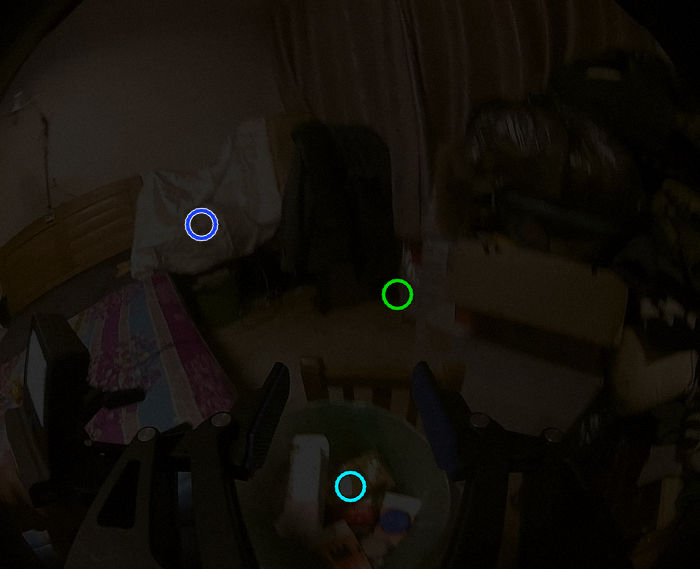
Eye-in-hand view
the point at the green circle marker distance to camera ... 157.9 cm.
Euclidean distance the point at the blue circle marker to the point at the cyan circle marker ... 138.8 cm.
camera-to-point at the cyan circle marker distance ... 28.3 cm.
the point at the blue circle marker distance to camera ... 123.6 cm.
